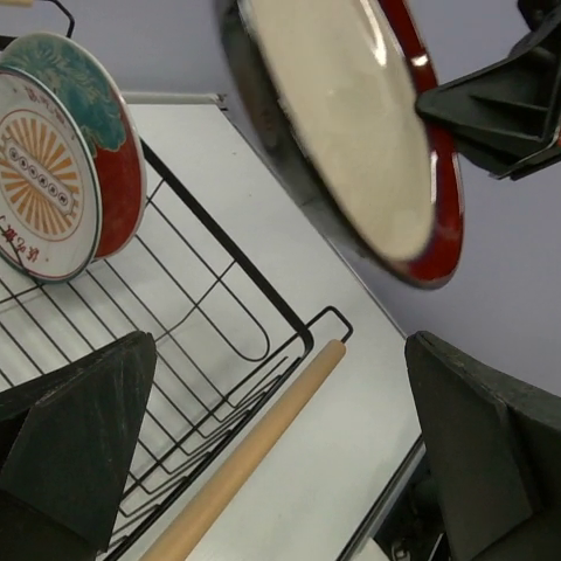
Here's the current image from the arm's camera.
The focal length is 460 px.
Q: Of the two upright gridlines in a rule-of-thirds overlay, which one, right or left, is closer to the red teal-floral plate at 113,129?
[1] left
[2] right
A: 1
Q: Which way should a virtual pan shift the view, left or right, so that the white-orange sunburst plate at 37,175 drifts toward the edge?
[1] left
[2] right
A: 2
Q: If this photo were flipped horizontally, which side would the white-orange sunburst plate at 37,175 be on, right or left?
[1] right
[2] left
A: 1
